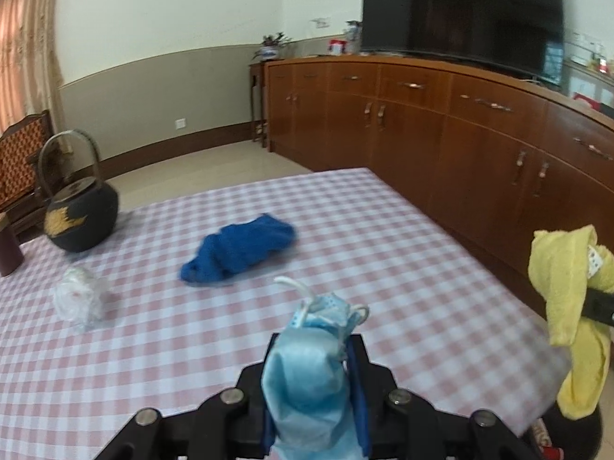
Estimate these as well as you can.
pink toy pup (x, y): Pink toy pup not found.
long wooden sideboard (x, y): (486, 139)
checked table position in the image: (416, 279)
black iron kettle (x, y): (78, 213)
